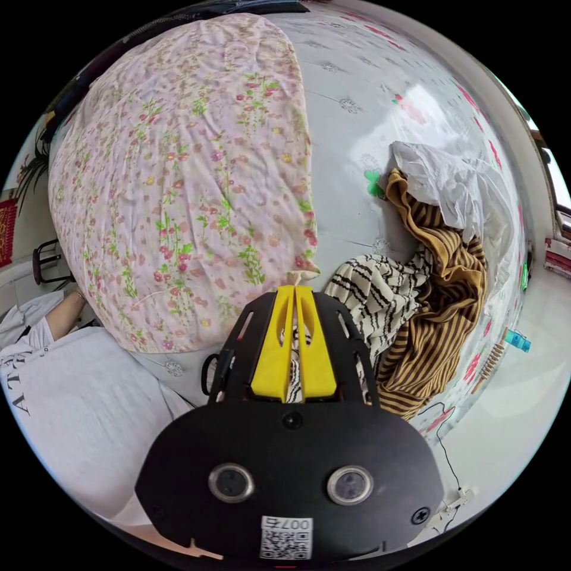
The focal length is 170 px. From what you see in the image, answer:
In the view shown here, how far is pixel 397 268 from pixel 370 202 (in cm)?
13.0

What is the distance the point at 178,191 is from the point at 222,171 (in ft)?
0.260

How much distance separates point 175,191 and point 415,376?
1.914 ft

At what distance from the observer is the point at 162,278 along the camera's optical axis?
0.239 metres

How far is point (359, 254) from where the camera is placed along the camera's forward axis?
0.273 metres

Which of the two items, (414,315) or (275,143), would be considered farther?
(414,315)

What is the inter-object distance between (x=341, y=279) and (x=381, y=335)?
14.9 centimetres

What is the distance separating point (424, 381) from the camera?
271mm

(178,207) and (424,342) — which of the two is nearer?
(178,207)

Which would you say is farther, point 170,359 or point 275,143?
point 170,359

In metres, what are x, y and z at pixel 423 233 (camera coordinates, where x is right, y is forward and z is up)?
(0.242, 0.224, 0.102)

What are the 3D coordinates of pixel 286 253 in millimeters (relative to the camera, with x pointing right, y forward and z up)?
(1, 259, 60)

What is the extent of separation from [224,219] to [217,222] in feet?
0.038

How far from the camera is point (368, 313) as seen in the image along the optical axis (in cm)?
26.7

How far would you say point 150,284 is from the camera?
9.36 inches

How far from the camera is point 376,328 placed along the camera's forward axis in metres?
0.284

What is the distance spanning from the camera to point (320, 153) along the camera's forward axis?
0.731 ft

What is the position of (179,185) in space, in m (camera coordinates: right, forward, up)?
(-0.173, 0.207, 0.171)

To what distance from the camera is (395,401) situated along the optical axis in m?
0.304

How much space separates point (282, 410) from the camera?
0.048 m

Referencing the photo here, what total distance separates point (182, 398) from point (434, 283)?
2.065 feet
